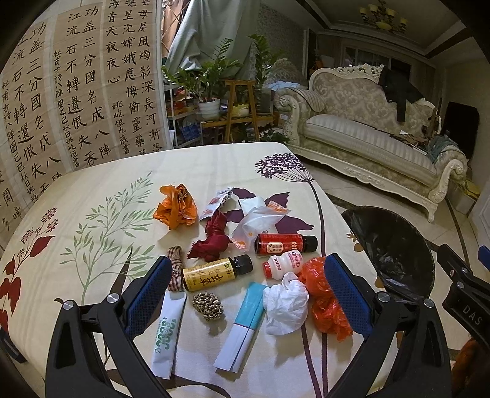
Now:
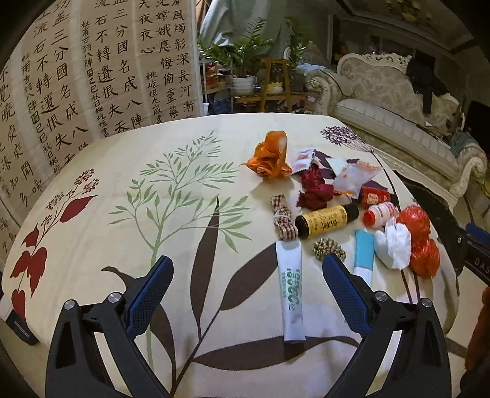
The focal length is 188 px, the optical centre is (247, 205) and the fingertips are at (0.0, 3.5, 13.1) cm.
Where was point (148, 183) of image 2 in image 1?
[88, 228]
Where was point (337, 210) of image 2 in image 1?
[221, 264]
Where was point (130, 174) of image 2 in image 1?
[79, 217]
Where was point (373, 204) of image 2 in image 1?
[275, 253]
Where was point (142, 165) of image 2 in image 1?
[88, 209]
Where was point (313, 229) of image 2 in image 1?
[191, 284]
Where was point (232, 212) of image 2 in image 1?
[139, 260]
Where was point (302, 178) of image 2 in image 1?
[206, 226]
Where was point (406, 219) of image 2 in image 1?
[307, 275]
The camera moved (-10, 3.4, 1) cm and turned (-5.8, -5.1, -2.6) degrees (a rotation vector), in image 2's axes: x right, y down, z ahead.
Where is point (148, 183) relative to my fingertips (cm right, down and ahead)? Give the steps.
Match in image 1: (88, 228)
Lens distortion: too large to triangulate
Depth: about 24.2 cm
Right of the camera: about -14.2 cm
Down from the camera: about -3.2 cm
Offset = (right, down, depth) - fingertips = (-14.2, -3.2, 24.2) - (0.0, 3.5, 13.1) = (-14.2, -6.7, 11.1) cm
Between the fingers? no
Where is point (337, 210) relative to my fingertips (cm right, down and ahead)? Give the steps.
Match in image 1: (221, 264)
Lens distortion: too large to triangulate
Depth: about 17.0 cm
Right of the camera: about 8.9 cm
Down from the camera: about 0.4 cm
Offset = (right, down, depth) - fingertips = (8.9, 0.4, 17.0) - (0.0, 3.5, 13.1) = (8.9, -3.1, 3.9) cm
Between the fingers? no
